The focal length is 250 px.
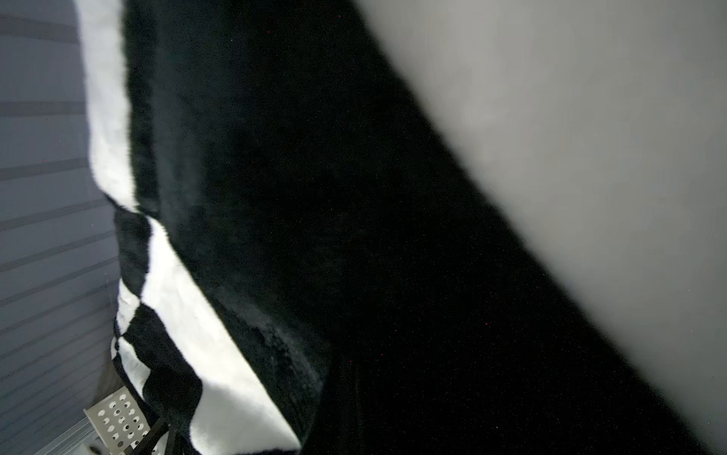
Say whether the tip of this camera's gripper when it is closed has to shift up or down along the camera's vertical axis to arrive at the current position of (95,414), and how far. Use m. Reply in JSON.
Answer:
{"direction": "down", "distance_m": 0.252}

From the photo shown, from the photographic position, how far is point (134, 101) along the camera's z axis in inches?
3.40

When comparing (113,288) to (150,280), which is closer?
(150,280)

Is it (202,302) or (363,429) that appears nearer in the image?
(363,429)

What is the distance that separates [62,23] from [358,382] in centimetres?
25.0

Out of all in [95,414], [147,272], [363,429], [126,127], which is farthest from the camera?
[95,414]

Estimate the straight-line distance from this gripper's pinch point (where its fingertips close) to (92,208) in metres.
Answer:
0.316

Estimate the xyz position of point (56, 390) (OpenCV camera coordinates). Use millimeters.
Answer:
(-541, 282, 463)

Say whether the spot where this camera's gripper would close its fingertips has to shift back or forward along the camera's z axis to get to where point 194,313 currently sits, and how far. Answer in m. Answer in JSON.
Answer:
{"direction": "forward", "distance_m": 0.071}

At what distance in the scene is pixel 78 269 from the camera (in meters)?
0.300

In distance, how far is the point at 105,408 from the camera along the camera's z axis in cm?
44.2

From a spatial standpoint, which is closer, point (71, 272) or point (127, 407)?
point (71, 272)

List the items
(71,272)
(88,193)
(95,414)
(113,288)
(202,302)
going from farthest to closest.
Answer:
(95,414) > (113,288) > (71,272) > (88,193) > (202,302)

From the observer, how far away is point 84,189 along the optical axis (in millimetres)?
237

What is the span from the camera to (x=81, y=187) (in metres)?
0.234

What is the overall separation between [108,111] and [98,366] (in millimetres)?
656

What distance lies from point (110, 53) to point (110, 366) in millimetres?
723

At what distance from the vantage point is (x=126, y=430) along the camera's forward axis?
43.8 cm

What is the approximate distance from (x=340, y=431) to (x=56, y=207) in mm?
322

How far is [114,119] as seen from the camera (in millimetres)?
97

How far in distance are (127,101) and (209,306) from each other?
4.10 inches

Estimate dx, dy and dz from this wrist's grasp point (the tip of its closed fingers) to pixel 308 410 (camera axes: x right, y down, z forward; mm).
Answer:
(-22, 32, 26)

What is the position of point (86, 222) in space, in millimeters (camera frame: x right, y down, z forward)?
(-276, -2, 263)

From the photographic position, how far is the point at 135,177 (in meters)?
0.113

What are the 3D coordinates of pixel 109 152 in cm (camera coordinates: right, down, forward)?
(-10.6, -2.9, 11.0)

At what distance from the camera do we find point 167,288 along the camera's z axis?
0.576ft

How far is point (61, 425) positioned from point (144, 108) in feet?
2.967
